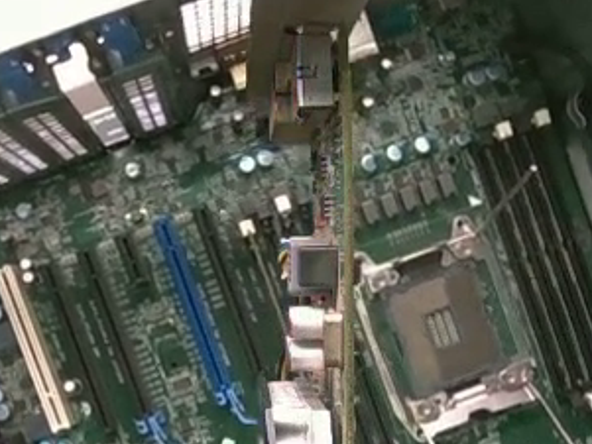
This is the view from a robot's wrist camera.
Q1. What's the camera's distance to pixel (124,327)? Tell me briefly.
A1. Its depth is about 38.6 cm.

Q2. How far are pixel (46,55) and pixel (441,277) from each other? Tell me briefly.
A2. Around 21.9 cm, point to point.

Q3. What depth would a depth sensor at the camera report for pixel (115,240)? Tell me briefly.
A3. Looks like 38.3 cm.

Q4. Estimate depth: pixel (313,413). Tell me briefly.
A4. Pixel (313,413) sits about 13.4 cm away.

